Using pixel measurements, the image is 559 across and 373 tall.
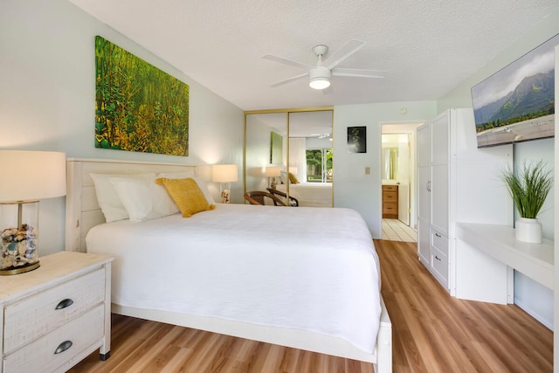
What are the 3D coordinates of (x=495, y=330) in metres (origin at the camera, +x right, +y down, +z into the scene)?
(1.61, 1.07, 1.80)

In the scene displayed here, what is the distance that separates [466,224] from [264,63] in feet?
8.59

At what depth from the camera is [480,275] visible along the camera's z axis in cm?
223

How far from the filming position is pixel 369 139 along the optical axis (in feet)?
14.2

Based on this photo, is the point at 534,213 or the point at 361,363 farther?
the point at 534,213

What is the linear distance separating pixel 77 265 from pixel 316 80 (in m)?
2.24

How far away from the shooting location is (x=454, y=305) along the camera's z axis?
7.06 feet

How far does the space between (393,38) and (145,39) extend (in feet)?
7.58

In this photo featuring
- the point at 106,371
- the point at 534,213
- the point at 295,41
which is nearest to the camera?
the point at 106,371

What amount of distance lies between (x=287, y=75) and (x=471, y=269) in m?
2.86

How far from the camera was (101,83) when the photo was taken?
200 centimetres

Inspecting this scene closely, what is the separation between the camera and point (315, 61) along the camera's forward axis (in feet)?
8.70

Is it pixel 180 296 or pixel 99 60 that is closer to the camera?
pixel 180 296

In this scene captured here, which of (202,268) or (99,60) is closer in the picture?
(202,268)

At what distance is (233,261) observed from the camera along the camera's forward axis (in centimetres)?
145

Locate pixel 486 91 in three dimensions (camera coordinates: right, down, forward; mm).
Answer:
(1675, -772, 1961)

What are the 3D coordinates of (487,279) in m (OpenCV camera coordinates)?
(1.91, 0.86, 2.22)

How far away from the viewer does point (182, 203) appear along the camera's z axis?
7.04 feet

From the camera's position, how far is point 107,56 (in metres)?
2.05

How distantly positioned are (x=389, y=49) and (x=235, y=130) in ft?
9.40

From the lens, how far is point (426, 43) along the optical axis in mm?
2293

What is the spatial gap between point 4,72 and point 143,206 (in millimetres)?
1125

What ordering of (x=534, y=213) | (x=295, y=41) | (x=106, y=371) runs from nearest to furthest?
(x=106, y=371)
(x=534, y=213)
(x=295, y=41)
